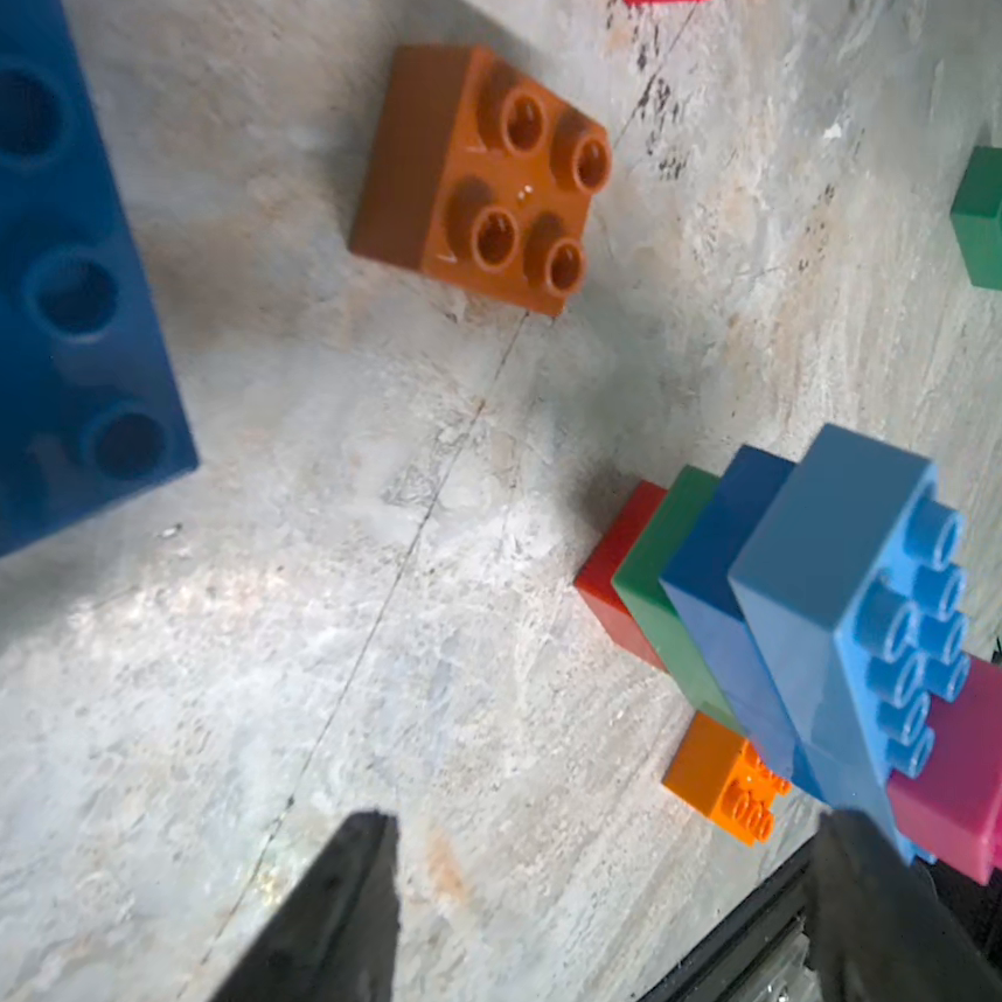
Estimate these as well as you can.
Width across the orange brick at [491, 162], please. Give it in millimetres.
36mm wide.
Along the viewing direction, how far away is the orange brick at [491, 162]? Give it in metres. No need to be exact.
Approximately 0.12m.
